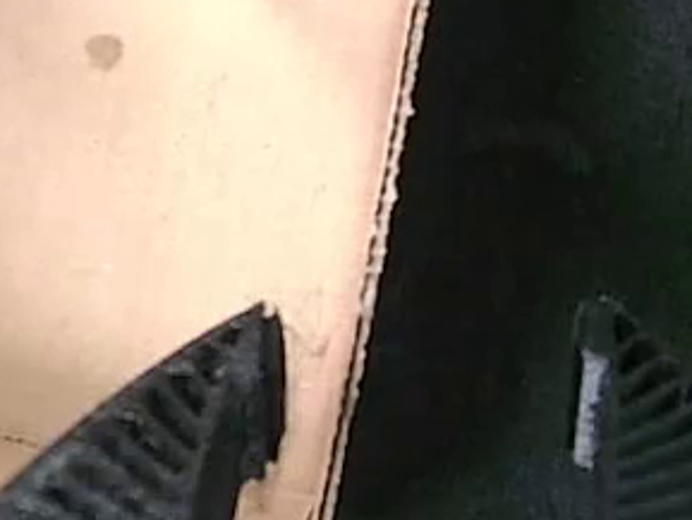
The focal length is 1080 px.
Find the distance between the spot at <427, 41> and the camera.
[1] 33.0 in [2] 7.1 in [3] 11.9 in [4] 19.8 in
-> [2] 7.1 in
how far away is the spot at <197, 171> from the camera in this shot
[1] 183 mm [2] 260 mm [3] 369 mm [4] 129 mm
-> [1] 183 mm
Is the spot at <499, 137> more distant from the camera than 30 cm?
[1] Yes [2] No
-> [2] No
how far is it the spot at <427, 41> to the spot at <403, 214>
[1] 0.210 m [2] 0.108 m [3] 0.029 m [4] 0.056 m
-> [3] 0.029 m
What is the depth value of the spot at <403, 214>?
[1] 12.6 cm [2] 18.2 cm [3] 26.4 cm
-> [2] 18.2 cm
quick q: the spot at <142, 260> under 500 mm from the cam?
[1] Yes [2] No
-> [1] Yes
